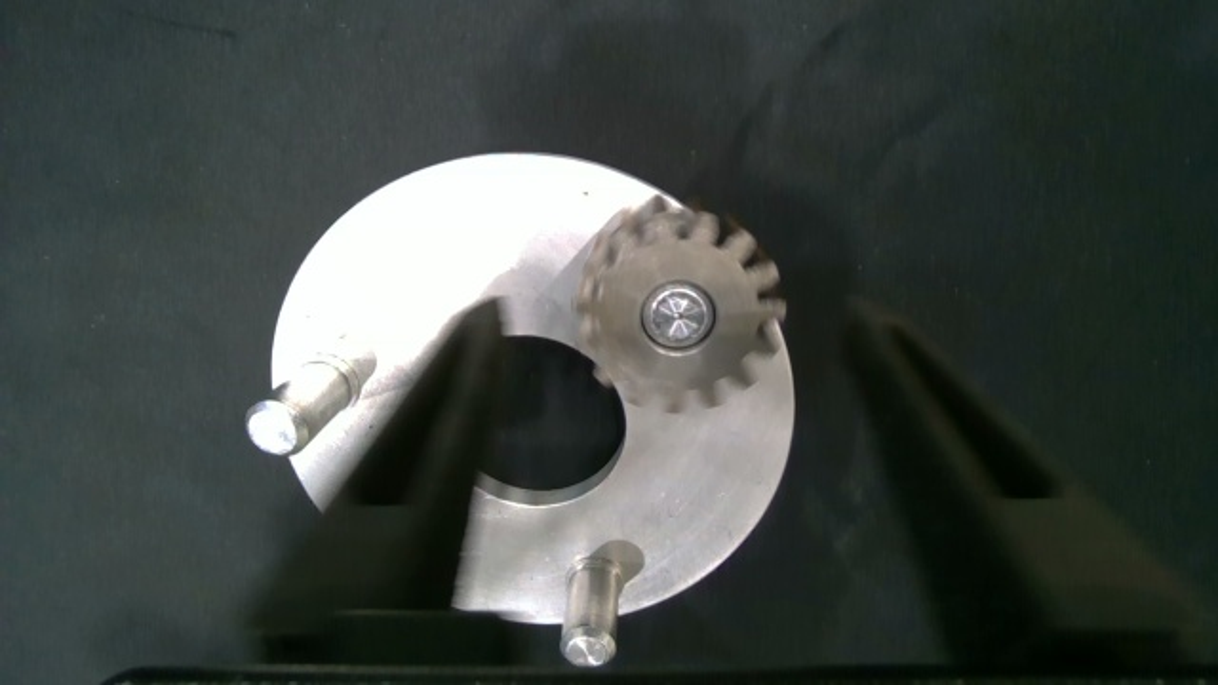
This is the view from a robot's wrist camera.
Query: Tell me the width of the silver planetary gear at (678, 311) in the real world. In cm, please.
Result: 3.8cm
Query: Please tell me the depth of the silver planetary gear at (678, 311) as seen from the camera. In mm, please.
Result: 114mm
